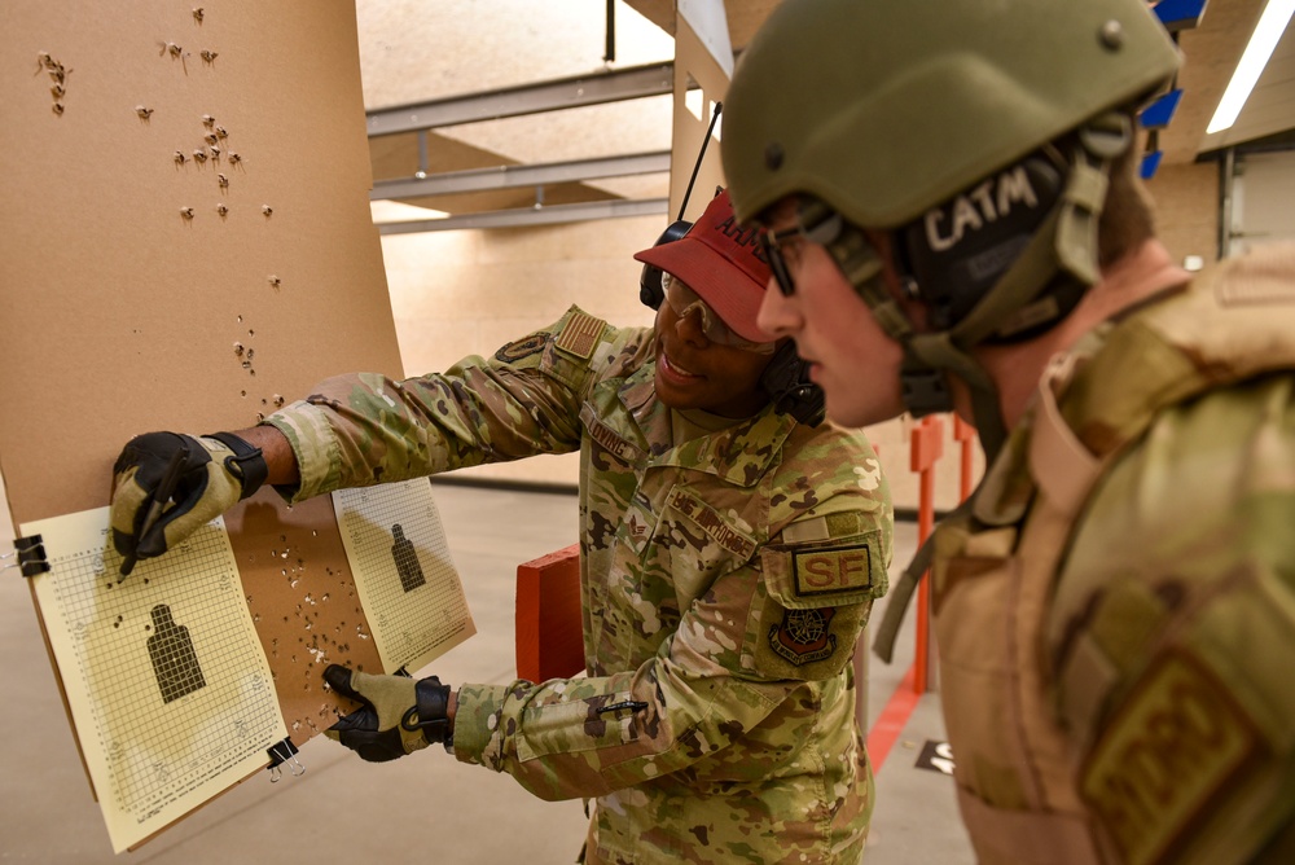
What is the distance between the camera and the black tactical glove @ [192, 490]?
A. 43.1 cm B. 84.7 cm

B. 84.7 cm

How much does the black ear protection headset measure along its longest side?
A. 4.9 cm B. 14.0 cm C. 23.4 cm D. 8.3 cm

C. 23.4 cm

